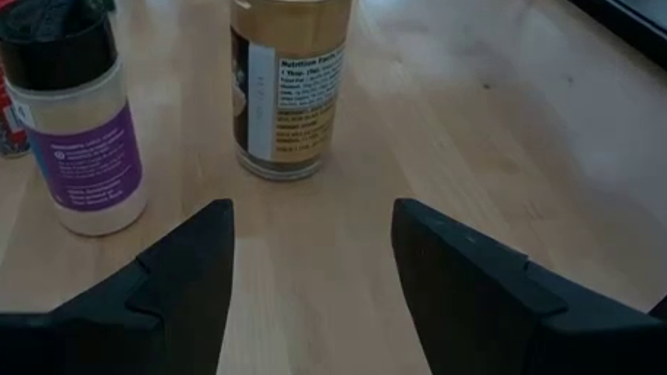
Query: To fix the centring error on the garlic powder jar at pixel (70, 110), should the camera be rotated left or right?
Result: left
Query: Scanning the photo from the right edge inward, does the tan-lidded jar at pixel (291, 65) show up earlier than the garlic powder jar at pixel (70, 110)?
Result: yes
